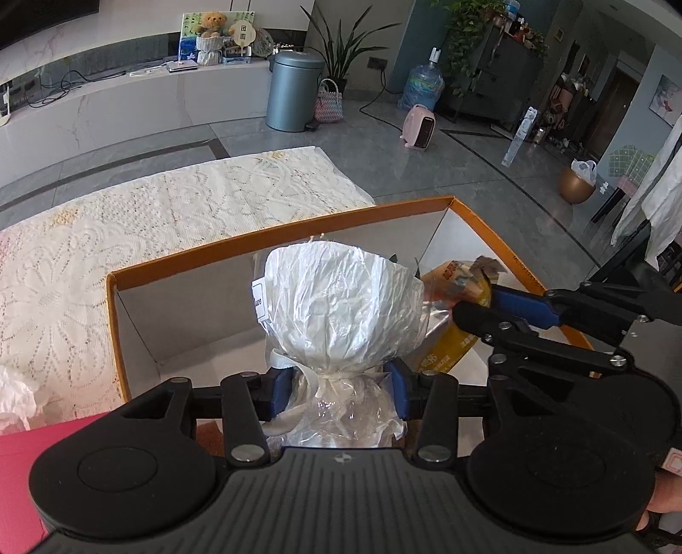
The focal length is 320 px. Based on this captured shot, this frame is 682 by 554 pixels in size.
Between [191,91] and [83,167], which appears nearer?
[83,167]

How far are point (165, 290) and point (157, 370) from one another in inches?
3.35

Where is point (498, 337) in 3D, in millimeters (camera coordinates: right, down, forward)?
(71, 24, 130)

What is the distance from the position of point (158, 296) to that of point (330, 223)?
12.6 cm

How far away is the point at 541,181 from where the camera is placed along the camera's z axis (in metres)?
1.966

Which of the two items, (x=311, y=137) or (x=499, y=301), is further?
(x=311, y=137)

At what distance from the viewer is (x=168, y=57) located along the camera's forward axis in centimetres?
114.7

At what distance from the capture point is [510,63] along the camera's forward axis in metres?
1.956

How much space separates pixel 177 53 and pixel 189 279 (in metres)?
1.702

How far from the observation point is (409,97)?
2.025 meters

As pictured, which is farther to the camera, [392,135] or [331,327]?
[392,135]

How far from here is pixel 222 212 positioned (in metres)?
0.360

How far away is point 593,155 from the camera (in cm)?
379.0

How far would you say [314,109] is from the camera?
145.3cm

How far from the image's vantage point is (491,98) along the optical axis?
2231 mm

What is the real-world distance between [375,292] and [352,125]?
1798mm

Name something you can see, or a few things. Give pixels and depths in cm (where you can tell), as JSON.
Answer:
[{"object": "grey bin", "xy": [294, 91], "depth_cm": 127.8}, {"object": "white lace cloth", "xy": [128, 238]}, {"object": "snack bag", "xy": [458, 281], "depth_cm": 16.9}, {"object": "wrapped bouquet", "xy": [341, 302], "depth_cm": 10.8}, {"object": "orange box", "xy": [273, 238], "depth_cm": 19.8}]

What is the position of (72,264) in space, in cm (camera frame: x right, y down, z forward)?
(-29.8, -2.3, 25.8)
